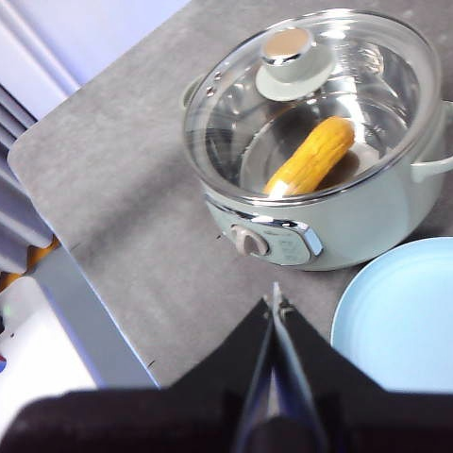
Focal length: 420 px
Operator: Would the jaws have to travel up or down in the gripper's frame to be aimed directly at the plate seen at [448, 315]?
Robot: down
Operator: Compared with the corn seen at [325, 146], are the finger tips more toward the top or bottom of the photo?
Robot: bottom
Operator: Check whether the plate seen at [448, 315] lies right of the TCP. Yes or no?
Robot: yes
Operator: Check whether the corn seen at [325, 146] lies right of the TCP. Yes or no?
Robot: yes
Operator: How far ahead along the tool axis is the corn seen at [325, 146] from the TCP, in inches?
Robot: approx. 11.7 in
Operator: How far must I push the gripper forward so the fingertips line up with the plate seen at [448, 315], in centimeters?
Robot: approx. 20.7 cm
